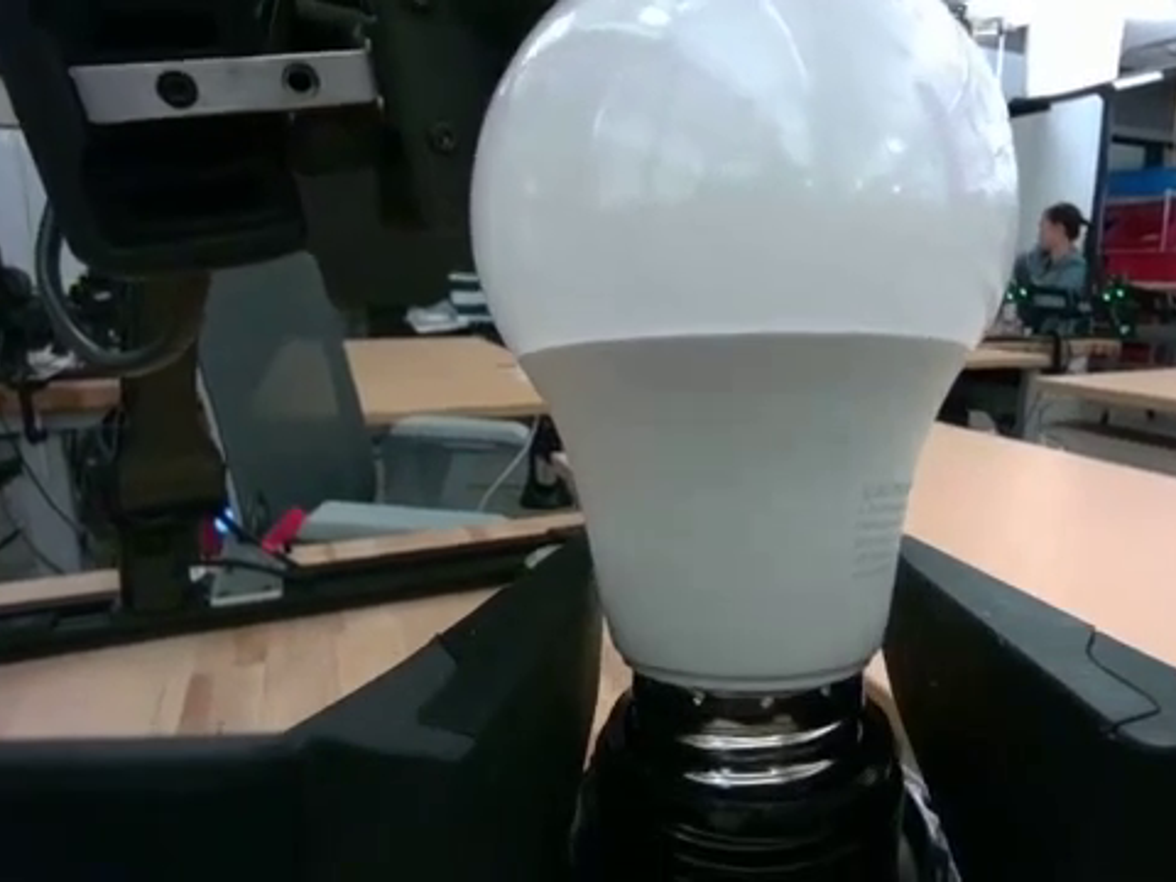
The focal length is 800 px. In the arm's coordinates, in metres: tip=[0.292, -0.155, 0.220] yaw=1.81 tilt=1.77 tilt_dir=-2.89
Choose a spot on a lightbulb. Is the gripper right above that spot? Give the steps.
Lightbulb: pixel (743, 344)
Going straight down, the gripper lands: below the picture
Offset right in the picture ≈ -0.006 m
Offset up in the picture ≈ -0.033 m, after correcting for the viewing angle (in raw pixels, the point is above the landing spot)
Picture right, in the arm's axes = (cos(yaw), sin(yaw)) = (cos(1.81), sin(1.81)) = (-0.237, 0.972)
Picture up, in the arm's axes = (-sin(yaw), cos(yaw)) = (-0.972, -0.237)
Move = offset right · picture right + offset up · picture up = -0.006 · (-0.237, 0.972) + (-0.033) · (-0.972, -0.237) = (0.033, 0.002) m
New position = tip + move = (0.292, -0.155) + (0.033, 0.002) = (0.325, -0.153) m
Distance to move = √(0.033² + 0.002²) = 0.033 m
Lined up (within 0.02 m)? 0.033 ≥ 0.02, so no
